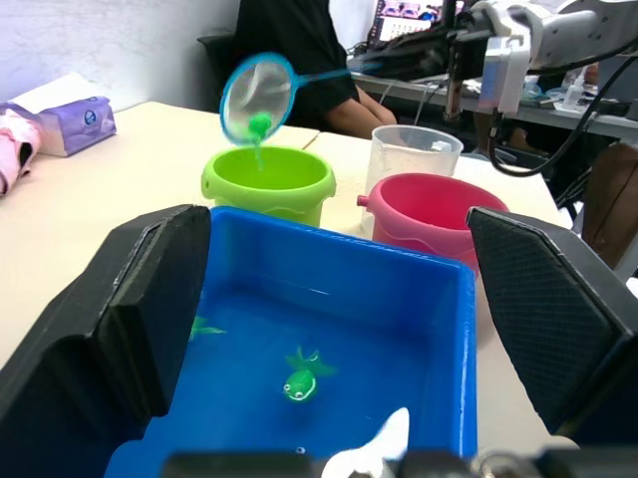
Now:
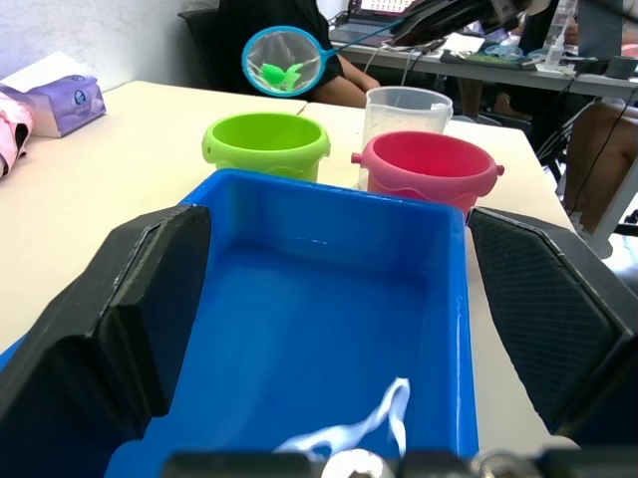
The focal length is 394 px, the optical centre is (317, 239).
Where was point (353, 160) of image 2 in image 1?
[359, 203]
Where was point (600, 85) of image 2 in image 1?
[620, 126]
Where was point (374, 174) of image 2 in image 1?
[380, 221]
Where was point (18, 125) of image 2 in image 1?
[23, 144]
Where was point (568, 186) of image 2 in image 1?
[586, 225]
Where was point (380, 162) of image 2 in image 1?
[386, 208]
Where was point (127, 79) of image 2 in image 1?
[141, 99]
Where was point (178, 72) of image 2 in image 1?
[194, 95]
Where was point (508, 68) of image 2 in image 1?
[526, 105]
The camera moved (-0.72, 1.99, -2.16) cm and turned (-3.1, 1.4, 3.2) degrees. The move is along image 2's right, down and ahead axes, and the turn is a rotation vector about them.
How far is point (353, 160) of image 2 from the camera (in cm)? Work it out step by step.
Match in image 1: (359, 203)
Lens distortion: small
Without the rotation = (359, 203) rotated by (3.1, -1.4, -3.2) degrees = (347, 179)
Parallax in y = 179 - 160 = 19 px
Pixels from centre = 179 - 239 = -60 px
Depth = (focal length * move down - pixels from centre * move ahead) / parallax = (394 * 1.99 - (-60) * (-2.16)) / 19 = (784.06 - 129.6) / 19 = 654.46 / 19 = 34.4 cm
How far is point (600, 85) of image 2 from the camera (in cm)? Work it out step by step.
Match in image 1: (620, 126)
Lens distortion: too large to triangulate
Depth by eye: about 102.8 cm
